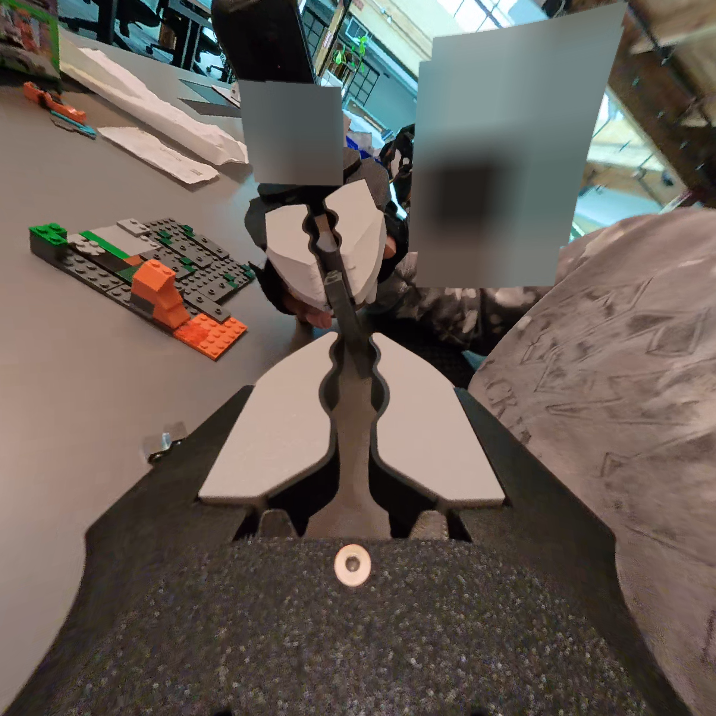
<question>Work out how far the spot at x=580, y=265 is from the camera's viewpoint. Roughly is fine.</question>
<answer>Approx. 33 cm</answer>
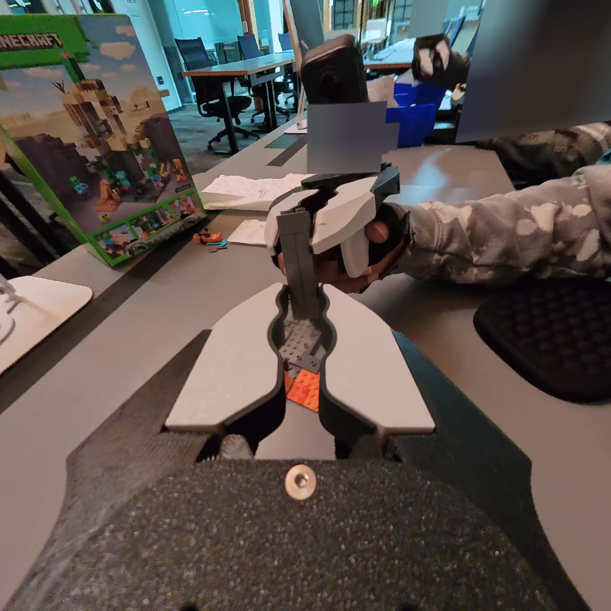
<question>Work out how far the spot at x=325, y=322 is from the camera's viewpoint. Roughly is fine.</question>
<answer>Approx. 10 cm</answer>
